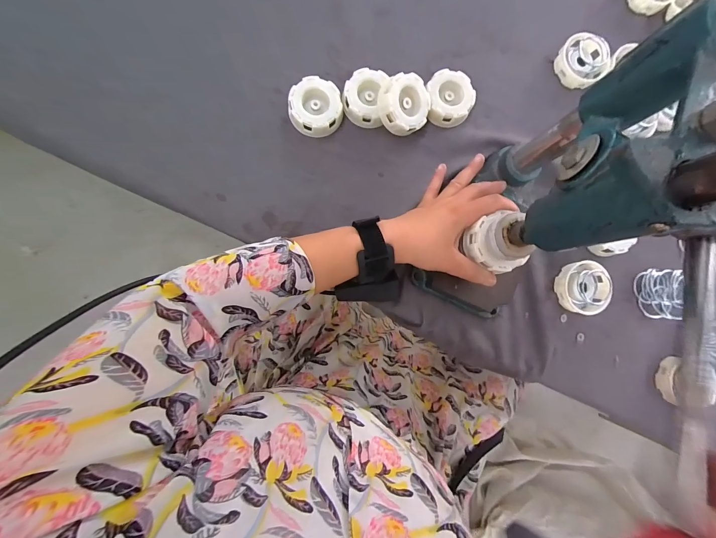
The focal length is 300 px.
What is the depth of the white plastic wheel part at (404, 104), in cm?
36.9
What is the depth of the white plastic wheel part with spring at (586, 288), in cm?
38.2
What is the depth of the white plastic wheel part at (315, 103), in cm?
36.8
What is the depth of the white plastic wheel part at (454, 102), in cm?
38.7
